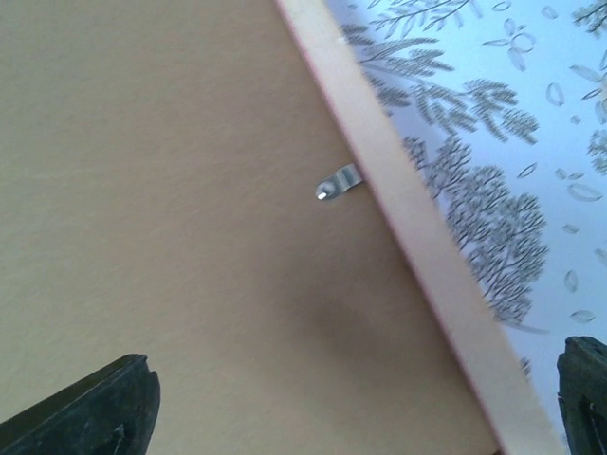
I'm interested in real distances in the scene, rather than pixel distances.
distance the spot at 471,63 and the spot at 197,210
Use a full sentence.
The actual distance between the spot at 471,63 and the spot at 197,210 is close to 4.7 in.
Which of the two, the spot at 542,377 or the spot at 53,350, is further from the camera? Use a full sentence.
Given the spot at 542,377 and the spot at 53,350, the farther one from the lens is the spot at 53,350.
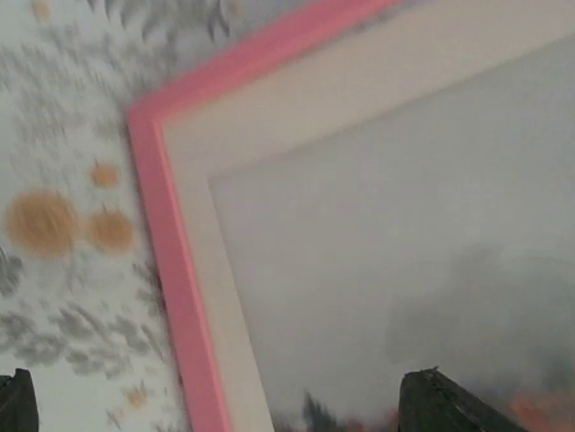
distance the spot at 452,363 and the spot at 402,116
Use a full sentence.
The actual distance between the spot at 452,363 and the spot at 402,116 is close to 5.4 in.
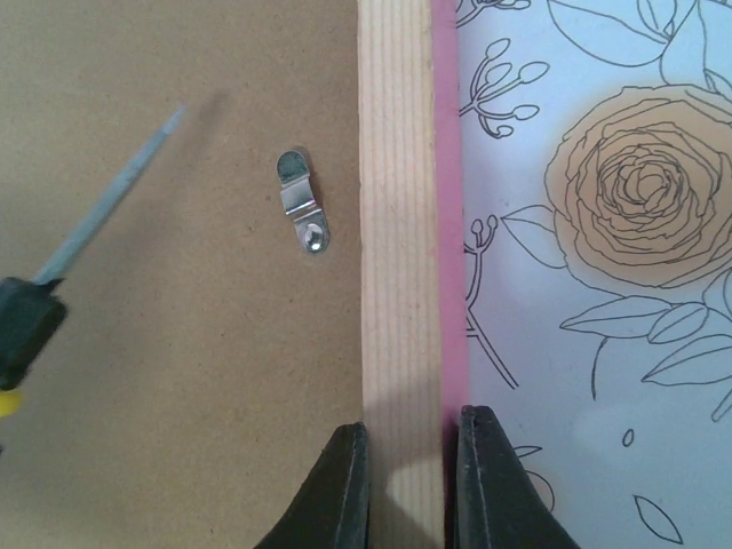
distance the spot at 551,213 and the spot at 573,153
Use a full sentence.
The actual distance between the spot at 551,213 and the spot at 573,153 is close to 0.5 in.
